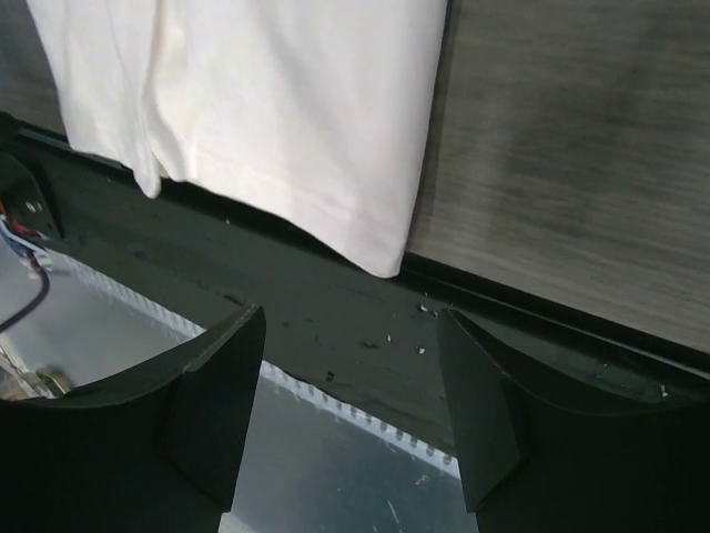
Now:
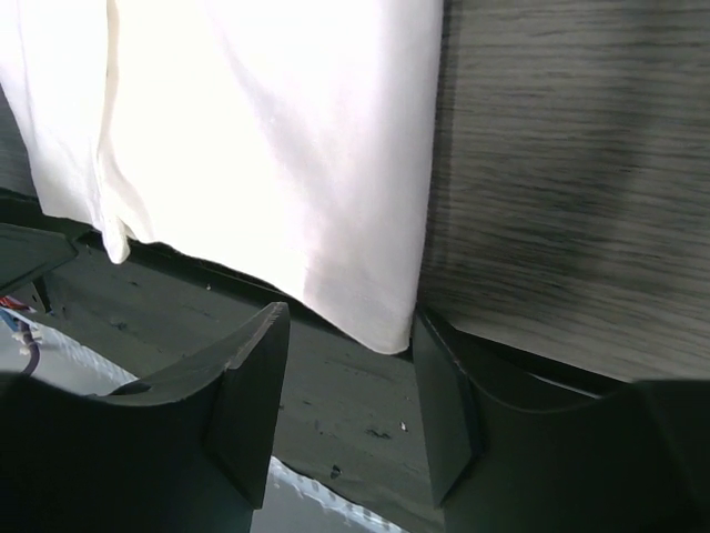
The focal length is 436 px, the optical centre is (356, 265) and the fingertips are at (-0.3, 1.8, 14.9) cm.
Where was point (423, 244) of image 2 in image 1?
[416, 194]
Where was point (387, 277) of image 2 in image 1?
[386, 218]
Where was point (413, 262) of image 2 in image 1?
[407, 207]
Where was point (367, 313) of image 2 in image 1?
[369, 246]
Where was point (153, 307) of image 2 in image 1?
[173, 237]
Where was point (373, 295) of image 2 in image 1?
[374, 232]
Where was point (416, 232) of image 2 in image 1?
[411, 184]
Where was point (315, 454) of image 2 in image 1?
[313, 363]
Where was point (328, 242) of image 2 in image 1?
[340, 189]
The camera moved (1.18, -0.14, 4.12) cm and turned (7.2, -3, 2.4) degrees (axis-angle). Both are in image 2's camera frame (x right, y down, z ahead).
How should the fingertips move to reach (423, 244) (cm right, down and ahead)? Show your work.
Same point in image 1: (416, 194)
Lens distortion: small
Without the rotation = (416, 194) rotated by (-7.2, 3, -2.4) degrees = (437, 246)
Parallax in x = 437 − 423 = 14 px
Pixels from centre = 437 − 356 = 81 px
Depth = (focal length × move right − pixels from centre × move ahead) / parallax = (436 × 1.18 − 81 × 4.12) / 14 = (514.48 − 333.72) / 14 = 180.76 / 14 = 12.9 cm
Right of the camera = (x − centre x) × depth / focal length = (423 − 356) × 12.9 / 436 = 2.0 cm
Down from the camera = (y − centre y) × depth / focal length = (244 − 265) × 12.9 / 436 = -0.6 cm
Offset = (right, down, depth) − fingertips = (2.0, -0.6, 12.9) − (-0.3, 1.8, 14.9) = (2.3, -2.4, -2.0) cm
Between the fingers? no
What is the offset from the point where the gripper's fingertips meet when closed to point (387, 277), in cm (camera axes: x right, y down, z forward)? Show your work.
Same point in image 1: (386, 218)
Lens distortion: small
Without the rotation = (386, 218) rotated by (-7.2, 3, -2.4) degrees = (408, 271)
Parallax in x = 408 − 387 = 21 px
Pixels from centre = 408 − 356 = 52 px
Depth = (focal length × move right − pixels from centre × move ahead) / parallax = (436 × 1.18 − 52 × 4.12) / 21 = (514.48 − 214.24) / 21 = 300.24 / 21 = 14.3 cm
Right of the camera = (x − centre x) × depth / focal length = (387 − 356) × 14.3 / 436 = 1.0 cm
Down from the camera = (y − centre y) × depth / focal length = (277 − 265) × 14.3 / 436 = 0.4 cm
Offset = (right, down, depth) − fingertips = (1.0, 0.4, 14.3) − (-0.3, 1.8, 14.9) = (1.3, -1.4, -0.6) cm
Between the fingers? maybe
